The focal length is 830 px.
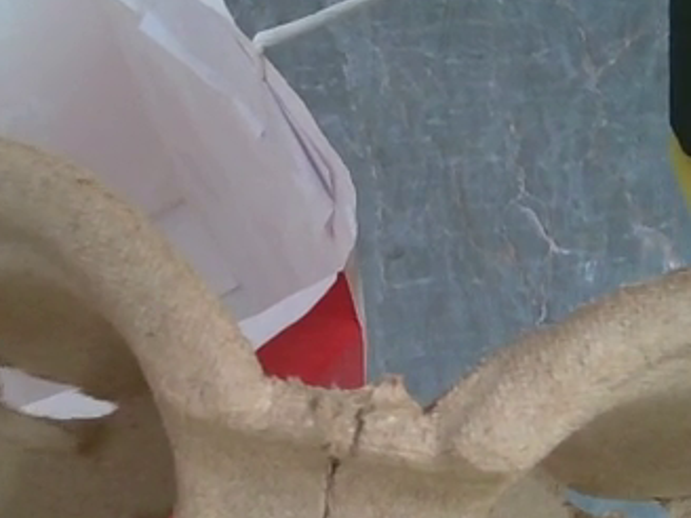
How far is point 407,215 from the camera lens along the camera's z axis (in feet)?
1.65

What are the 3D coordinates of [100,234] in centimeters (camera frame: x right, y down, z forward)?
(-2.1, -0.2, 7.0)

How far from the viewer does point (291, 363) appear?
22.6cm

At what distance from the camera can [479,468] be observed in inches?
2.73

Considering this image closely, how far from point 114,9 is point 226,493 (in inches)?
10.54

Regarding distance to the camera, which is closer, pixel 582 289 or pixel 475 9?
pixel 582 289

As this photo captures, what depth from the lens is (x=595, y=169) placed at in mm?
507

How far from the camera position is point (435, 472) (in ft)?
0.23

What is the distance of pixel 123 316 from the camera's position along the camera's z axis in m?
0.07

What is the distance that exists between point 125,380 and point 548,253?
409 millimetres

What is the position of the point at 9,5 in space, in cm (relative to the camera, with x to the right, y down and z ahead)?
(-13.1, -9.8, 32.1)

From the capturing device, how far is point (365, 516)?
71mm

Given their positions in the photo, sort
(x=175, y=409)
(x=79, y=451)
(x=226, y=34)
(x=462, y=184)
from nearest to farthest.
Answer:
(x=175, y=409) < (x=79, y=451) < (x=226, y=34) < (x=462, y=184)

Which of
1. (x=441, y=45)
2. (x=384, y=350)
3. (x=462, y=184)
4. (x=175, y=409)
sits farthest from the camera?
(x=441, y=45)

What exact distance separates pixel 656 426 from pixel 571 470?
20 millimetres

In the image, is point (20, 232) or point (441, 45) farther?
point (441, 45)

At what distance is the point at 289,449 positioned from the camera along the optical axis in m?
0.07

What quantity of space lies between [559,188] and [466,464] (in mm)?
454

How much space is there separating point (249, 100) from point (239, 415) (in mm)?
192

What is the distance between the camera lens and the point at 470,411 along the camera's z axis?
0.229 ft

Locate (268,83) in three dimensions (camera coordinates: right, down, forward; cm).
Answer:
(-2.2, -4.8, 23.2)

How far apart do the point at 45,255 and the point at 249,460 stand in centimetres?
2.7

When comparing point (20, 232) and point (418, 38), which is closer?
point (20, 232)
